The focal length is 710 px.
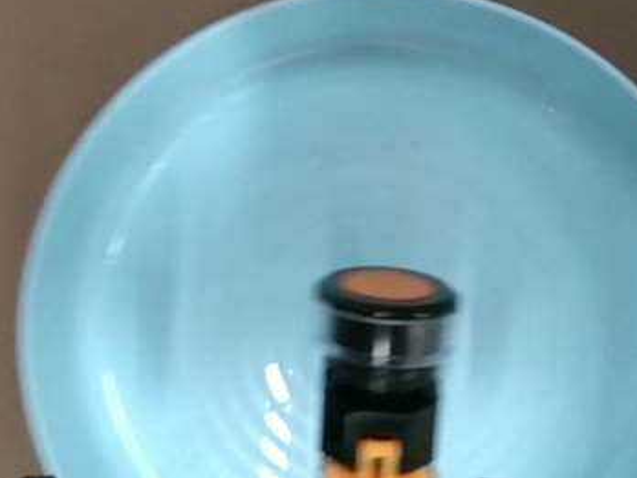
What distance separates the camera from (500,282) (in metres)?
0.192

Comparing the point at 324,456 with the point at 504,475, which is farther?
the point at 504,475

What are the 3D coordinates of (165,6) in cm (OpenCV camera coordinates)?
(-4.2, -6.4, 19.7)

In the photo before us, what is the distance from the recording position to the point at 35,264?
0.184 meters

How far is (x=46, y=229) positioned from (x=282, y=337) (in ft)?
0.226

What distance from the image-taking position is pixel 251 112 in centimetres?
18.7

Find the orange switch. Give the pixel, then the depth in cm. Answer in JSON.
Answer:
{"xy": [383, 391], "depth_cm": 16.6}

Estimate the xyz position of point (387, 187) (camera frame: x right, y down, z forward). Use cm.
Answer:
(1.8, -1.4, 19.0)

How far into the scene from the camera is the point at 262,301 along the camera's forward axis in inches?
7.68

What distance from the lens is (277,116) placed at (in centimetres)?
18.8

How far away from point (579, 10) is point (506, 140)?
42 mm

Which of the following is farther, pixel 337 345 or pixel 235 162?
pixel 235 162

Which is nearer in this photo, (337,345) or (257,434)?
(337,345)

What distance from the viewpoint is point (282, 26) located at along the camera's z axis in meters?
0.180

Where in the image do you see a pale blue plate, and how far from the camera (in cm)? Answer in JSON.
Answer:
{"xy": [546, 171], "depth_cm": 18.7}

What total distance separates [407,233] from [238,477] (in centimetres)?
8.4

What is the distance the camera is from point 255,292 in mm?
195

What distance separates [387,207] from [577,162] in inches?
2.00

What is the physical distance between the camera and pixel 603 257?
190 millimetres
